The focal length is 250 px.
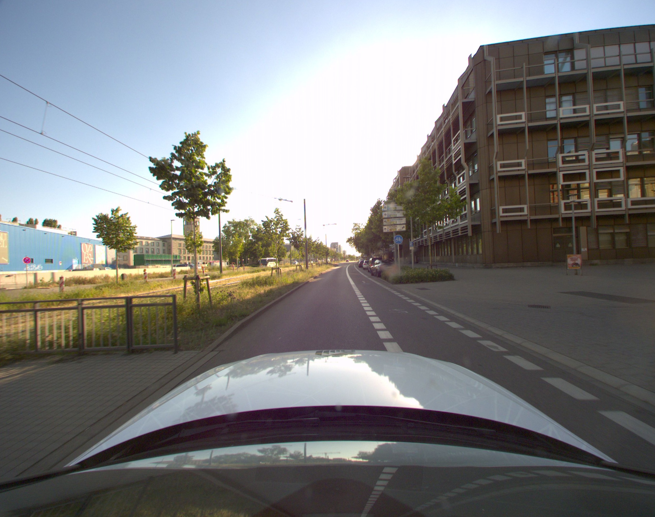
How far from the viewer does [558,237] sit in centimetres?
2461

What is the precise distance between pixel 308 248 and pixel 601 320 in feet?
111

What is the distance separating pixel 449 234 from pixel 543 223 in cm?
1076

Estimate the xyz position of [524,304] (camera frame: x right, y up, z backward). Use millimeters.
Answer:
(5804, -1426, -7393)

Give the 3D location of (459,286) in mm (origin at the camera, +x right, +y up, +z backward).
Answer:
(6450, -1452, -12371)

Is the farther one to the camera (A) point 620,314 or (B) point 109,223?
(B) point 109,223

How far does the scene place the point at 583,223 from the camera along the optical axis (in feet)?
72.0

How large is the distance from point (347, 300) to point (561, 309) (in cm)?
610

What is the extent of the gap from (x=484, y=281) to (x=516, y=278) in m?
2.34

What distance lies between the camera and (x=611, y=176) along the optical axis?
21709 mm

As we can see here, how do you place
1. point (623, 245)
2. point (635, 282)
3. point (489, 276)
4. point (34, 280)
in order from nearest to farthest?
point (635, 282) < point (489, 276) < point (623, 245) < point (34, 280)

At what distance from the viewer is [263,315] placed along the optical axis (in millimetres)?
6685

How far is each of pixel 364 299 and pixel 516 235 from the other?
68.5ft

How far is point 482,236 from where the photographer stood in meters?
23.5

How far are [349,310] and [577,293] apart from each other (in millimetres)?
8450

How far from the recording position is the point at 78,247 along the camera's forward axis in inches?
1969

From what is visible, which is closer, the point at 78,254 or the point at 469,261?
the point at 469,261

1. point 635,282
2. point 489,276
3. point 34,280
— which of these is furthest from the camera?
point 34,280

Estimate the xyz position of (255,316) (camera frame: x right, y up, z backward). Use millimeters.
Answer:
(-2042, -1552, -6511)

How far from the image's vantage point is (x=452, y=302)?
822cm

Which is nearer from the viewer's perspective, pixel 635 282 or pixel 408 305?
pixel 408 305

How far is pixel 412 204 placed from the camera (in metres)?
18.5

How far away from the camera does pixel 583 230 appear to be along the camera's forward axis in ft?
71.9
